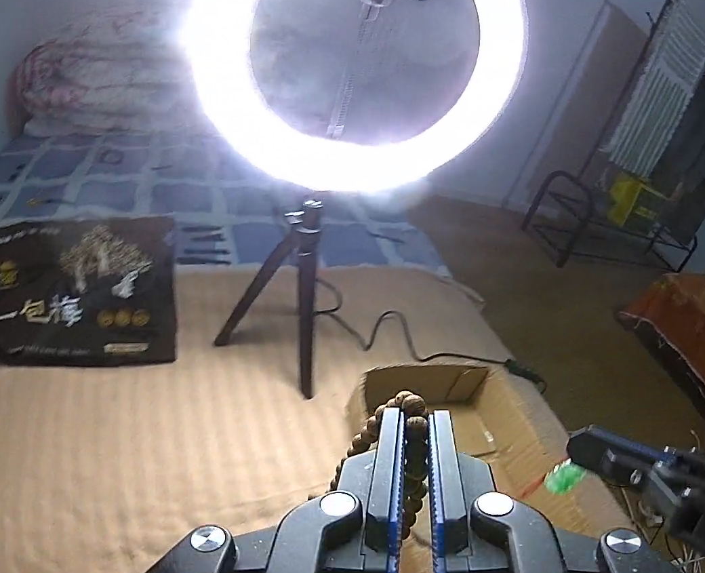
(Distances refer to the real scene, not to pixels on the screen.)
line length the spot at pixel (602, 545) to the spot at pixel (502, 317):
1346 mm
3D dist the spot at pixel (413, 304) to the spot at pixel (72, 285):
467 mm
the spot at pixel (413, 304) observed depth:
629 mm
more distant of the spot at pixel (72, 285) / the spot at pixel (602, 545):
the spot at pixel (72, 285)
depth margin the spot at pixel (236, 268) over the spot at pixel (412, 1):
322 mm
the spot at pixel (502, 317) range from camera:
1321 mm
